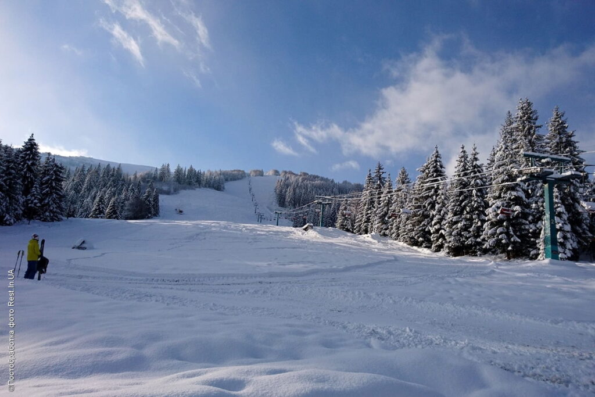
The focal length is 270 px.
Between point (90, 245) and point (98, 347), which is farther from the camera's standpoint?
point (90, 245)

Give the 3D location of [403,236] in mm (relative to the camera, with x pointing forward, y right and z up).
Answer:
(38125, 15048, -5442)

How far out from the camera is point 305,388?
2.43 metres

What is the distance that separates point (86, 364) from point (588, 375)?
7186 millimetres

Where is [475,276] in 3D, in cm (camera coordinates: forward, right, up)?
(1382, 916, -404)

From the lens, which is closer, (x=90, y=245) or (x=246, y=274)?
(x=246, y=274)

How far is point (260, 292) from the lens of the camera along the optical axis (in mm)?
9805

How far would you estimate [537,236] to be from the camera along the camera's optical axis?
24.7 metres

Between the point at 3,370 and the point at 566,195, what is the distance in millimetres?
35176

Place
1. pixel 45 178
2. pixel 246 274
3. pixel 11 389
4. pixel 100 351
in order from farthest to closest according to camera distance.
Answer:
pixel 45 178 → pixel 246 274 → pixel 100 351 → pixel 11 389

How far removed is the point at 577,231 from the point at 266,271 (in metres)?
29.1

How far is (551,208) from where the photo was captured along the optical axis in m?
17.0

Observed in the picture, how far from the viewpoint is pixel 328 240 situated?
3394 cm

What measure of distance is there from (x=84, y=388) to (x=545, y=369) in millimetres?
6310

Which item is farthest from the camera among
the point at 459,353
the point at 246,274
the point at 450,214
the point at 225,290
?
the point at 450,214

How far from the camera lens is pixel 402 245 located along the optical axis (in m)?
36.1

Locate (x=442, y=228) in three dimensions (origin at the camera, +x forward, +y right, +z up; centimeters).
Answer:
(3089, 1667, -341)

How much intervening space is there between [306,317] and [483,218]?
28469 millimetres

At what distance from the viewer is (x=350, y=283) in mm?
11930

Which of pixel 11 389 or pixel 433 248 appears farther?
pixel 433 248

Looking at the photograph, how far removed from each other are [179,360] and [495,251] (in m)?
31.7

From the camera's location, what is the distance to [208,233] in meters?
32.9

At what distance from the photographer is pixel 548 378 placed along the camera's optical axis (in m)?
4.05
